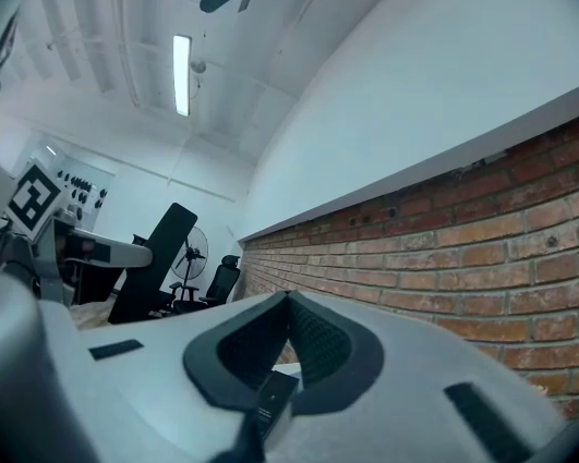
Is pixel (411, 254) at less than 0.6 ft from the camera? (Y/N) N
Tell me the distance from the viewpoint to pixel (196, 167). I need it in feet. Answer in a sentence. Pixel (196, 167) sits about 8.7 ft away.
Depth estimate for pixel (220, 121), please. I need it in feet. Tell me briefly. Around 7.4 ft.
Find the distance between pixel (234, 296) and the camera. I need it in feet. Tell me briefly. Maybe 7.9 ft.
What's the distance to pixel (266, 151) from the camera position? I need it in feet. Tell me briefly. Maybe 8.4 ft.
Is pixel (300, 134) set back farther from the camera than pixel (244, 291)? (Y/N) N
Estimate the distance that separates pixel (234, 296) and pixel (220, 121). I need it in feet. Answer in a sentence. That's roughly 9.4 ft.
how far pixel (196, 167) from pixel (244, 291)
I need it in feet. Answer in a sentence. The distance is about 7.7 ft.
